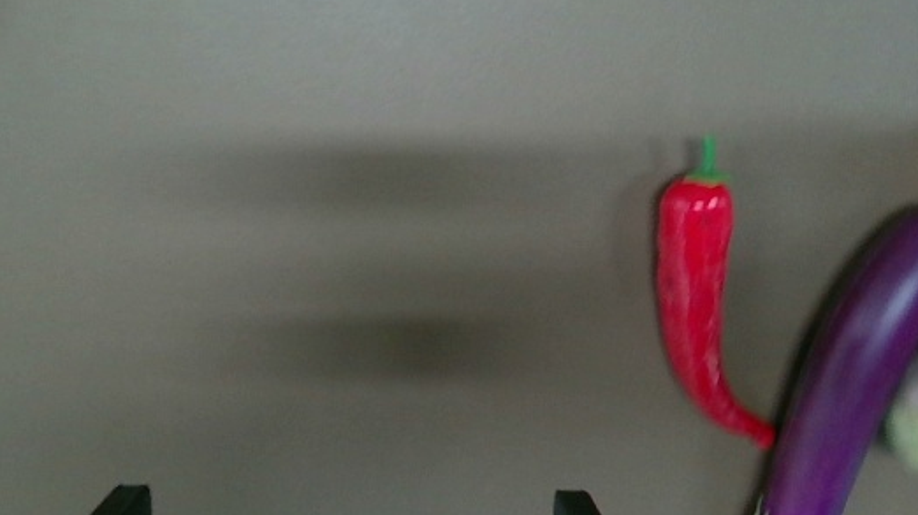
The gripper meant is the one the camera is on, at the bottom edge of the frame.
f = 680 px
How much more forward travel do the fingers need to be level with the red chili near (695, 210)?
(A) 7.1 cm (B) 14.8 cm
B
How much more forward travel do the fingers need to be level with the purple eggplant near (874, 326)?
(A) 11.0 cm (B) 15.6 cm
B
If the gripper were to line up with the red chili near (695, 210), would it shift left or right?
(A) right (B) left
A
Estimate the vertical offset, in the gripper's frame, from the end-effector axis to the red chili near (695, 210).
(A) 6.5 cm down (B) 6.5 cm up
B
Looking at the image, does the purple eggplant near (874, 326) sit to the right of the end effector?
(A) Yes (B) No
A
